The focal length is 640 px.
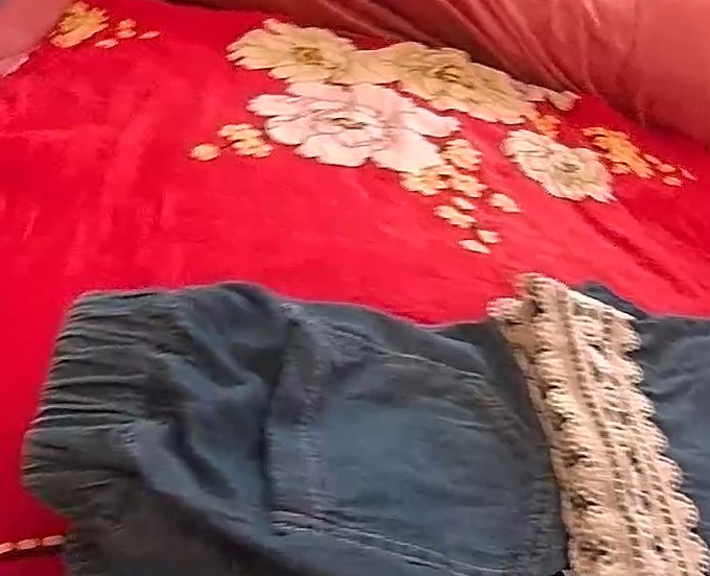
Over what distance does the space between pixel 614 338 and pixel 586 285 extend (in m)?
0.054

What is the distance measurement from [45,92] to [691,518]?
52.1cm

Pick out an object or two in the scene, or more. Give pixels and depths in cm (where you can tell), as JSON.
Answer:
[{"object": "folded blue denim pants", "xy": [375, 493], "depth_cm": 19.7}, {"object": "rolled red quilt", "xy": [584, 13], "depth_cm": 65.2}, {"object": "white lace band", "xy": [625, 493]}, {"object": "red floral blanket", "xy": [114, 211], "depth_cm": 34.0}]

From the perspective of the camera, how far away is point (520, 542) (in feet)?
0.687

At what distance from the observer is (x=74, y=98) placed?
0.459 m

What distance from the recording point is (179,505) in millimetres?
152

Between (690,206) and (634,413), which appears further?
(690,206)

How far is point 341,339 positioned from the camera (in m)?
0.251

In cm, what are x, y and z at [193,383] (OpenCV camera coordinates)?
(-4.7, 2.7, 18.2)

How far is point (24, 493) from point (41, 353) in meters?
0.072

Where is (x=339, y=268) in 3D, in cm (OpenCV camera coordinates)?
(-0.8, -1.0, 33.4)

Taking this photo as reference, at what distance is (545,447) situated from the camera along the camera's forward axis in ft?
0.795

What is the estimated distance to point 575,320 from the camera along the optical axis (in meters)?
0.283

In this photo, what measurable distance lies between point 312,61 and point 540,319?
40.7 cm

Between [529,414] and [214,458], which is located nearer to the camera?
[214,458]

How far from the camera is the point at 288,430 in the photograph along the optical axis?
0.203 metres

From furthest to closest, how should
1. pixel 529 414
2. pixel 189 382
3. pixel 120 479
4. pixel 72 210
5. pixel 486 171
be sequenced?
pixel 486 171 → pixel 72 210 → pixel 529 414 → pixel 189 382 → pixel 120 479

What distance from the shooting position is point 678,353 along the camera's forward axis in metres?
0.316
